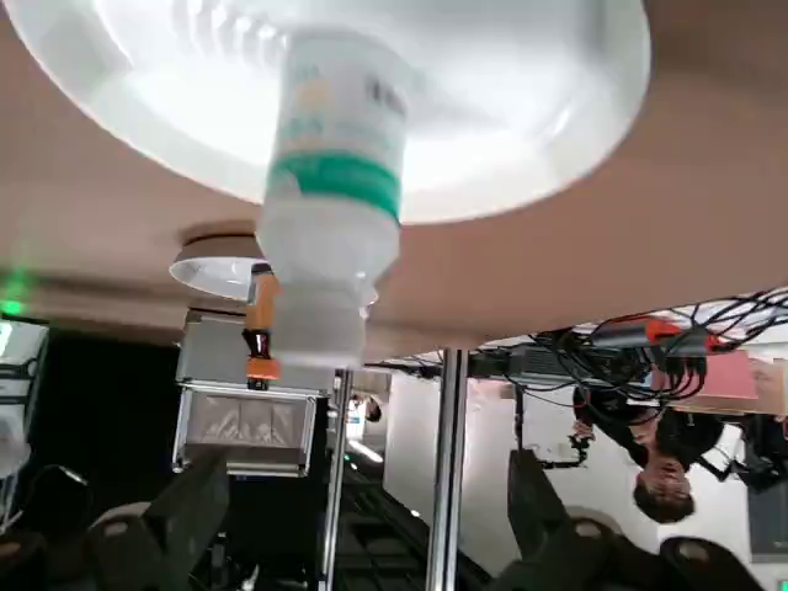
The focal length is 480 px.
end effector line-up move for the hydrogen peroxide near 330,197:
Left: 10 mm, up: 82 mm.
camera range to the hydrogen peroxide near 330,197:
133 mm.
